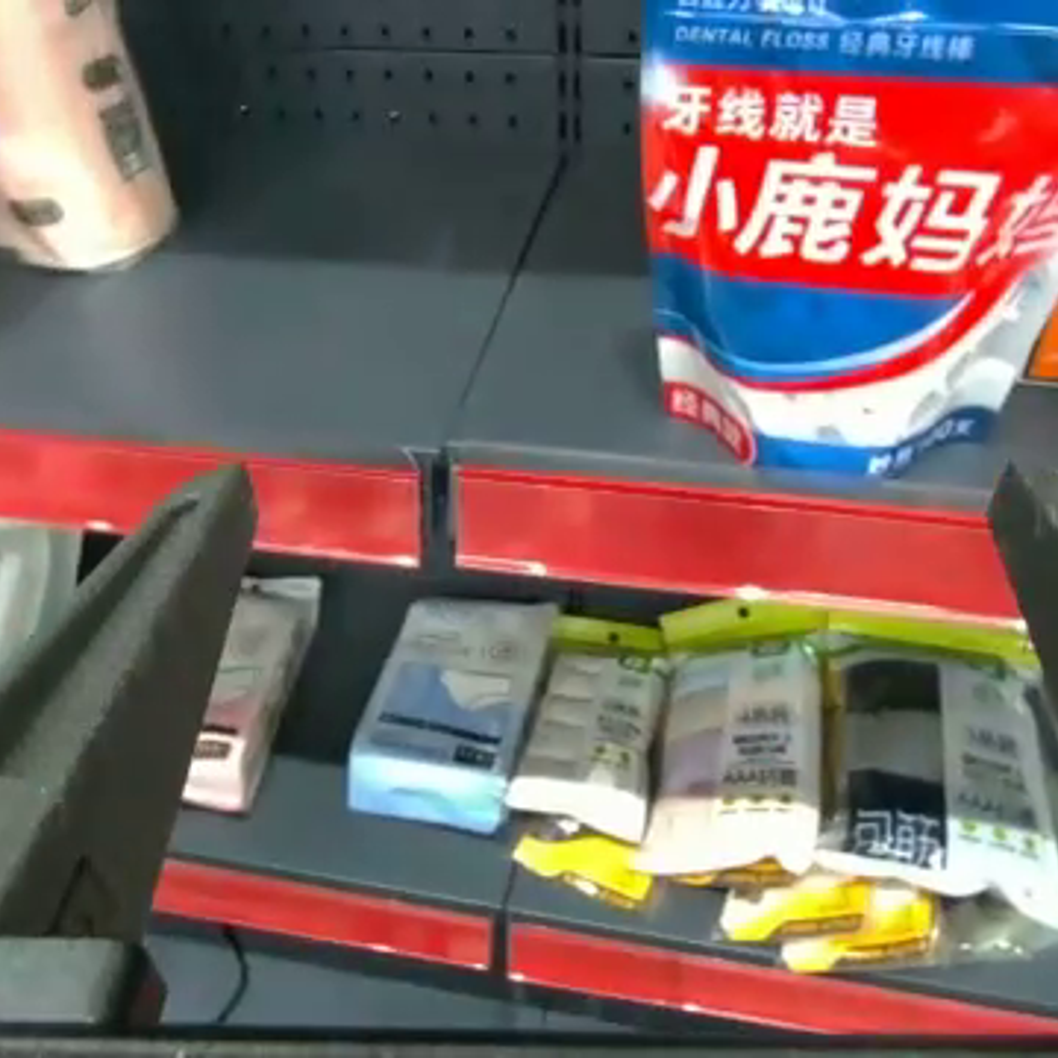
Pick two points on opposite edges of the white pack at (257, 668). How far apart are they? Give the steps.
True span ~ 19.5 cm
Edge pixels: (211, 806), (287, 580)
Apparent span = sqrt((287 - 211)**2 + (806 - 580)**2) = 238 px
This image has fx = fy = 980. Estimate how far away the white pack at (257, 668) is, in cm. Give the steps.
Distance = focal length * true span / apparent span = 980 * 19.5 / 238 = 80.3 cm
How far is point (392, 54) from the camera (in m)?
0.537
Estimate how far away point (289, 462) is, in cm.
37.4
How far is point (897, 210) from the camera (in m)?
0.282
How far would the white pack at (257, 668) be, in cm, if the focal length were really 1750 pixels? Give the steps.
Distance = focal length * true span / apparent span = 1750 * 19.5 / 238 = 143.4 cm
